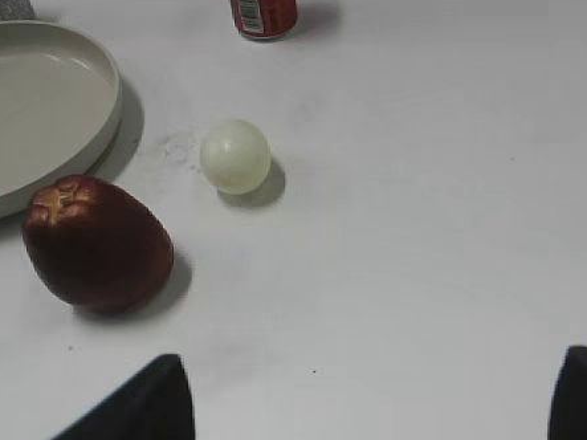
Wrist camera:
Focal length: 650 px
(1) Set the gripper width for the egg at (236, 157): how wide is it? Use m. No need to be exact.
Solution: Looks like 0.04 m.
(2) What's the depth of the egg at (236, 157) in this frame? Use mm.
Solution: It's roughly 410 mm from the lens.
